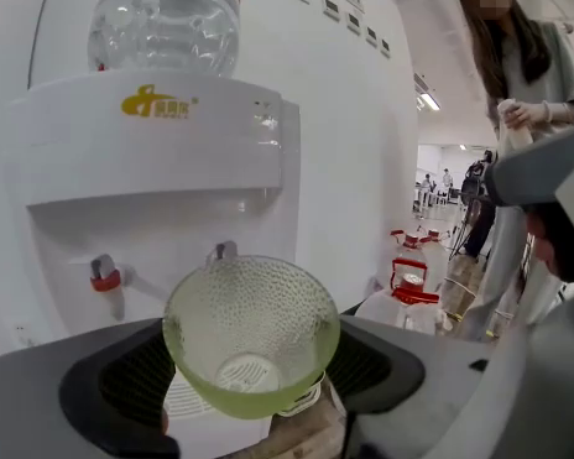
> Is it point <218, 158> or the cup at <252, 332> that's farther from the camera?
Point <218, 158>
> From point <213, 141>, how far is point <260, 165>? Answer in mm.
51mm
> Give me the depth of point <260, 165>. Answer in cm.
17.7cm
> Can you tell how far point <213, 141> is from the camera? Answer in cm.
14.5cm
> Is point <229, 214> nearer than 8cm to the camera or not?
No
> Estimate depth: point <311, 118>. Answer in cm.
54.5cm
